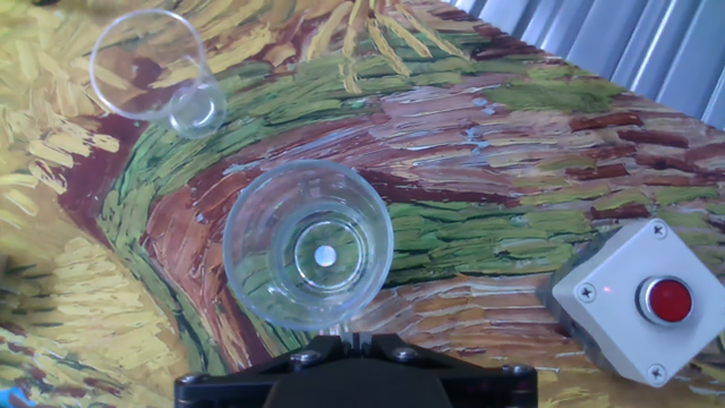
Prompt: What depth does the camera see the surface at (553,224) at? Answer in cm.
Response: Approximately 39.8 cm.

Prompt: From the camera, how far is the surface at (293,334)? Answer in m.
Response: Estimated at 0.388 m.

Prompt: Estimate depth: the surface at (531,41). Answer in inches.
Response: Depth: 16.8 in.

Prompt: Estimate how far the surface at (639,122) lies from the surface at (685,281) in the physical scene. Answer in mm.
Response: Best guess: 153 mm.

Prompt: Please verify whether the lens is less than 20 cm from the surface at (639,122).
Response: Nope.

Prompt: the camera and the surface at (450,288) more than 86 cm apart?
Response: Nope.

